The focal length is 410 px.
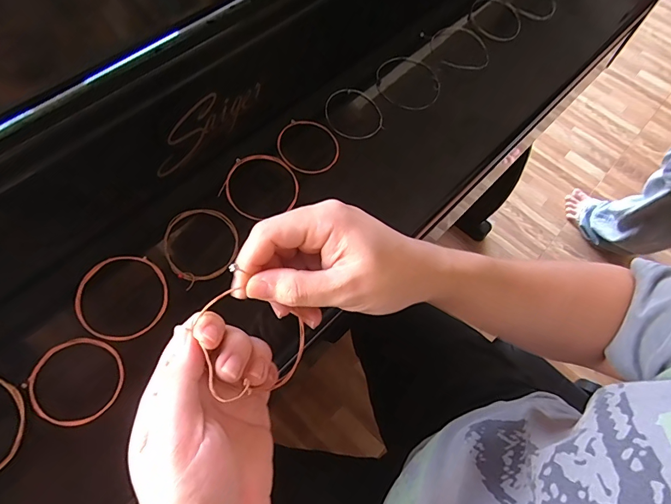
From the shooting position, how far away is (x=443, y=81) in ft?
1.528

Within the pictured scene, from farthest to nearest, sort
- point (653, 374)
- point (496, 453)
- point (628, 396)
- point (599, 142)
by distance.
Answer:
point (599, 142) > point (496, 453) > point (653, 374) > point (628, 396)

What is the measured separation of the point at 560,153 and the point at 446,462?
126.5cm

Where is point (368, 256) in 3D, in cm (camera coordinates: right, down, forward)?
(1.9, 0.2, 23.1)

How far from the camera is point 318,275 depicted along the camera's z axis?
0.231 metres

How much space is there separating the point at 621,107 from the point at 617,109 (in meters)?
0.013

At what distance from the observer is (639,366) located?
310mm

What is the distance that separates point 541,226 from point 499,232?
148mm

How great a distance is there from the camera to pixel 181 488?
17.8 centimetres

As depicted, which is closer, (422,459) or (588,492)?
(588,492)

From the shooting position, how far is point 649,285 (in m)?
0.309

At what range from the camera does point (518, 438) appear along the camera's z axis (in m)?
0.347

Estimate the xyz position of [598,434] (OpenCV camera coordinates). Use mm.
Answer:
(150, 104, 233)

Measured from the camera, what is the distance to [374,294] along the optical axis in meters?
0.237

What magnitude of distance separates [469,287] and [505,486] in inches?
6.09

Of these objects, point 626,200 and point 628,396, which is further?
point 626,200

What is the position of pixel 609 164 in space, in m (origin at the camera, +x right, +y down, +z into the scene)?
(0.896, -0.287, 1.330)

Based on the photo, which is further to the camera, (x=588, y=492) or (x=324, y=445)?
(x=324, y=445)

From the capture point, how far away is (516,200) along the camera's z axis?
4.190 ft

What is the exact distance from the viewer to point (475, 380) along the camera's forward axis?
54.5cm

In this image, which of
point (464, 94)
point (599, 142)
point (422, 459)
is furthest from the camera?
point (599, 142)

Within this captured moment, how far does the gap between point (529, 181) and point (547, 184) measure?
0.196 feet

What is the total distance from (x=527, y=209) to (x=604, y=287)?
1035mm
